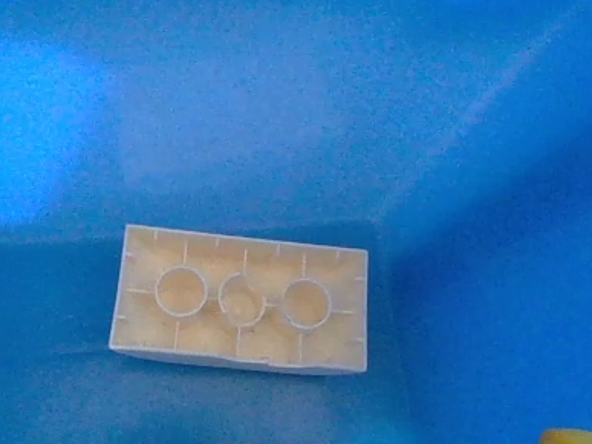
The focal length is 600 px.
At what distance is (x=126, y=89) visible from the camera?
122 mm

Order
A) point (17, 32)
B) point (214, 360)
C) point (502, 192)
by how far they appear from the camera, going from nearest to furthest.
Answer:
1. point (17, 32)
2. point (502, 192)
3. point (214, 360)

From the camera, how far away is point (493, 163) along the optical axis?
141 mm

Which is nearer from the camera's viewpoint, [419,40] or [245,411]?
[419,40]

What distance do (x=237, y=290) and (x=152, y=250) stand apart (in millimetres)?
26

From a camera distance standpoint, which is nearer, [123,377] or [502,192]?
[502,192]

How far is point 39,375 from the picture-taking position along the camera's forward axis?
0.158 meters

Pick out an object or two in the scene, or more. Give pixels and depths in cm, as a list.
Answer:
- upside-down beige brick (240,302): 16.2 cm

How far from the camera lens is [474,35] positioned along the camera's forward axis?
0.121m

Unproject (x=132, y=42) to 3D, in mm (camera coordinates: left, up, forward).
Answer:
(30, 33, 110)

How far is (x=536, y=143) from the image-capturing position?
0.417 feet

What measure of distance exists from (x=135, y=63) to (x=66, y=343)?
0.087 m

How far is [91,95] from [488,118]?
0.288 feet

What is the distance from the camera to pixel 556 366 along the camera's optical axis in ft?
0.410

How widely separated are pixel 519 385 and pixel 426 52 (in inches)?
2.93

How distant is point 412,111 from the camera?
14.2 centimetres

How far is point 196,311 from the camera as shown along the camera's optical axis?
15.8cm

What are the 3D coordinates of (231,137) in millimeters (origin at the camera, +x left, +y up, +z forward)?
(15, 20, 143)
